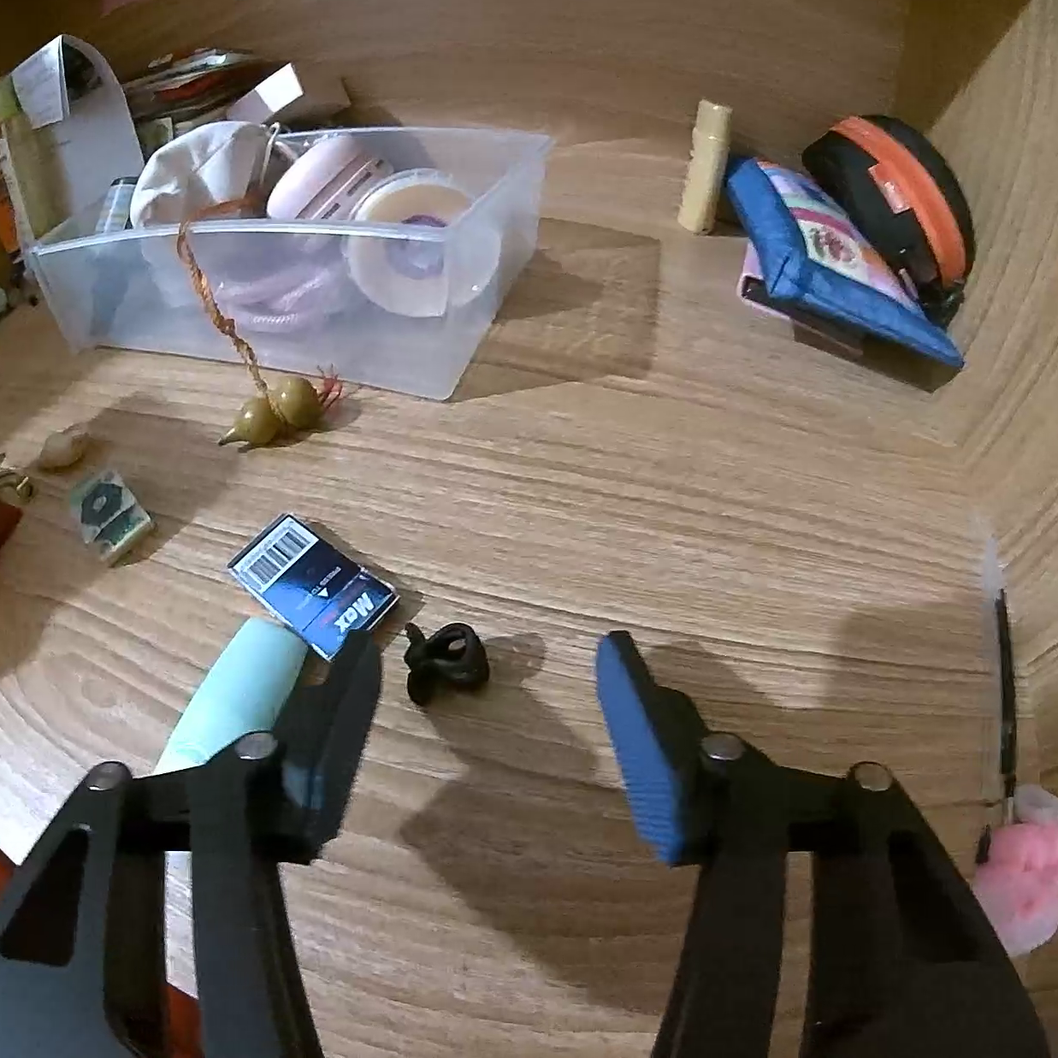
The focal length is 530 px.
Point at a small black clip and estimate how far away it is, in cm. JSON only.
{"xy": [452, 658], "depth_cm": 12.8}
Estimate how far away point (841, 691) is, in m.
0.127
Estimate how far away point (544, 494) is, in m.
0.173
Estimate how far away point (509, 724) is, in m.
0.127
